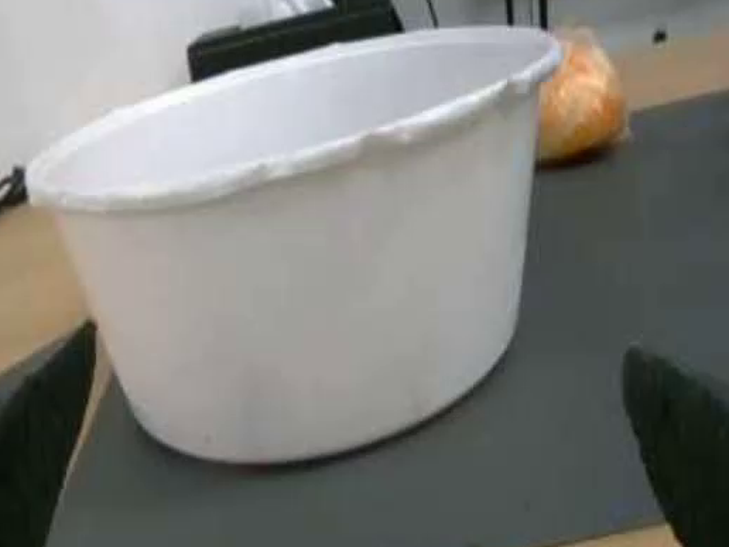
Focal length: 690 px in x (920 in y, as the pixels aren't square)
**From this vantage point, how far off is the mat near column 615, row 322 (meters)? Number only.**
0.31

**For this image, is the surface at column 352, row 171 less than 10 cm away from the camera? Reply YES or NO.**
NO

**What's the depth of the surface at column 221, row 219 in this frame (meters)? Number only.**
0.21

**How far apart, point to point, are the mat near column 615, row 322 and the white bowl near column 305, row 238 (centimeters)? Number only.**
16

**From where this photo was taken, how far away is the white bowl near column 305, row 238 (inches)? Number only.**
9

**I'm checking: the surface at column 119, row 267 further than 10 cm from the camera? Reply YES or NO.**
YES

